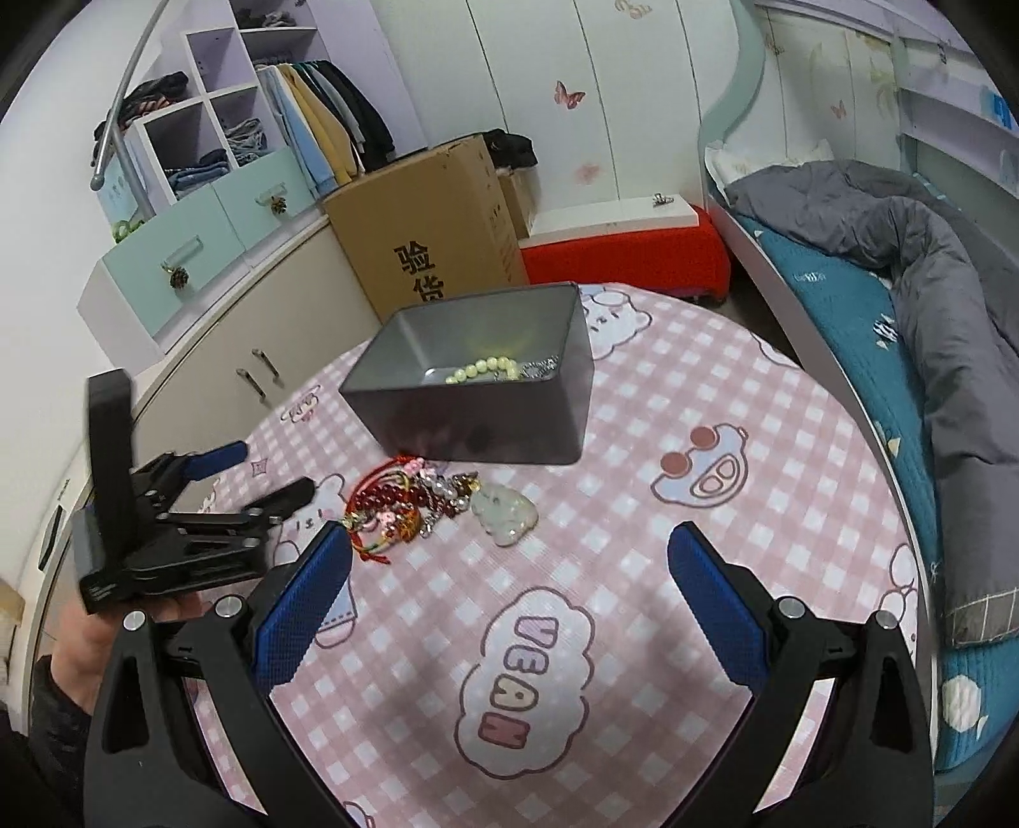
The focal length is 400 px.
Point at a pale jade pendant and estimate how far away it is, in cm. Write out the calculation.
Position in the image: (505, 518)
Opposite edges: (483, 527), (523, 495)
Span in pixels = √((523 − 483)² + (527 − 495)²) = 51 px
Real span ≈ 2.9 cm
Depth = focal length × real span / span in pixels = 400 × 2.9 / 51 = 22.7 cm
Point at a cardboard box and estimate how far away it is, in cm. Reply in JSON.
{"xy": [434, 242], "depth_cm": 100.0}
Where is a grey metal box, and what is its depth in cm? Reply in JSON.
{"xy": [484, 414], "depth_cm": 21.1}
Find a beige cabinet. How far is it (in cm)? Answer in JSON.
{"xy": [211, 376], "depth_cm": 65.0}
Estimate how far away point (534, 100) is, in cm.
117.3
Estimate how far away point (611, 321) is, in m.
0.303
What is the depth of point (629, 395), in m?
0.250
